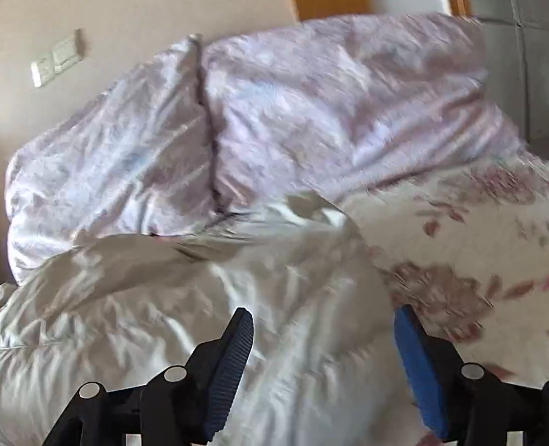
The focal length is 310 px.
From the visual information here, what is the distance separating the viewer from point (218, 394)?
7.6 centimetres

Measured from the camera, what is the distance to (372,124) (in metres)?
0.450

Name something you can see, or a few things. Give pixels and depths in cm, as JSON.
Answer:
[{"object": "crumpled lilac duvet", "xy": [275, 119], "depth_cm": 48.0}]

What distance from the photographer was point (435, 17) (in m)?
0.440

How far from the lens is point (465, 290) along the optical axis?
221 millimetres

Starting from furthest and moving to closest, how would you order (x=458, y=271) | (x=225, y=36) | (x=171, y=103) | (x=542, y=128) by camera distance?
1. (x=542, y=128)
2. (x=225, y=36)
3. (x=171, y=103)
4. (x=458, y=271)

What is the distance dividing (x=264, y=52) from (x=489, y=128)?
413 millimetres

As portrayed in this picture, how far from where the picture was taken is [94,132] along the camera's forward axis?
52.6cm

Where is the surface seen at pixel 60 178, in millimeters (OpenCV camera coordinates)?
(-477, -100, 557)

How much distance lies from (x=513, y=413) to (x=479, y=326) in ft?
0.539

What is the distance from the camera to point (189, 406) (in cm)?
6.8

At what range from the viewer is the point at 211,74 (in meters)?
0.508

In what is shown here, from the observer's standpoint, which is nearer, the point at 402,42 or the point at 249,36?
the point at 402,42

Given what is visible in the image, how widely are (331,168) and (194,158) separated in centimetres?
23.2

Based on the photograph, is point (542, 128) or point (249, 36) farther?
point (542, 128)

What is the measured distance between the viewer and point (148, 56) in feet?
1.796

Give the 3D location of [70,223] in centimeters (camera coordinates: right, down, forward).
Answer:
(-42.5, -0.3, 53.8)

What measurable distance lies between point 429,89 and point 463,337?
1.358 feet
